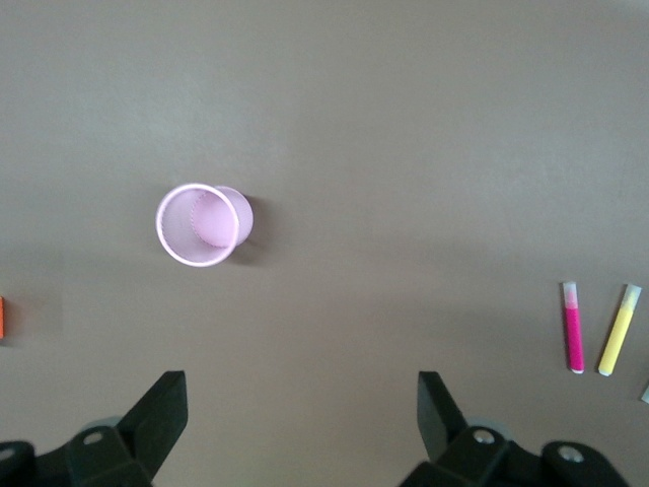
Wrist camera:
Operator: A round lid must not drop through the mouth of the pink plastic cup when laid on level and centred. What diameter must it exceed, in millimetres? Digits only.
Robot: 83
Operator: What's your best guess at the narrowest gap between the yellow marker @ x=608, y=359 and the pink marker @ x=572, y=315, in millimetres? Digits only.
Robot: 25
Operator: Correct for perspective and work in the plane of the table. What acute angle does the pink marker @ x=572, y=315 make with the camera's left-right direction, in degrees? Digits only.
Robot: 80
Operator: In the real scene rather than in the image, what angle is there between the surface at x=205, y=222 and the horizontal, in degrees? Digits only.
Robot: 3
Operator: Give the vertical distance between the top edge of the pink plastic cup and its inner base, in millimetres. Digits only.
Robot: 95
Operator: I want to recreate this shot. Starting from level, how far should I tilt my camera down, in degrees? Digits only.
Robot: 81
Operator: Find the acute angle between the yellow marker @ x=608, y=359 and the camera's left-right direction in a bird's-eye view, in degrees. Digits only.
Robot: 77
